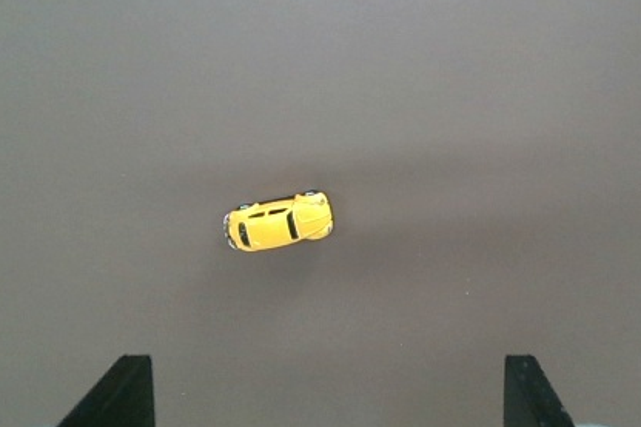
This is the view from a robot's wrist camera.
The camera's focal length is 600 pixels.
Input: How far ahead of the fingertips, along the approach axis, is the yellow beetle car at (276, 222)? Tell me briefly.
Output: About 43.1 centimeters.
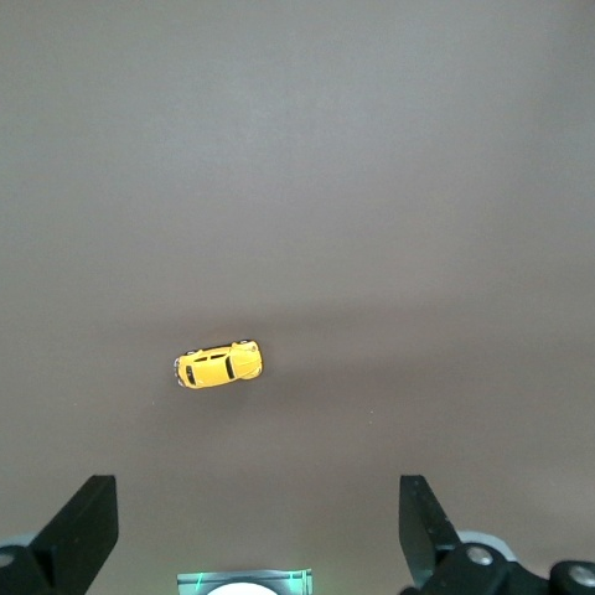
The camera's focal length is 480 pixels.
Input: How far ahead of the fingertips, along the approach axis, is the yellow beetle car at (213, 366)? Tell me briefly.
Output: About 42.8 centimeters.
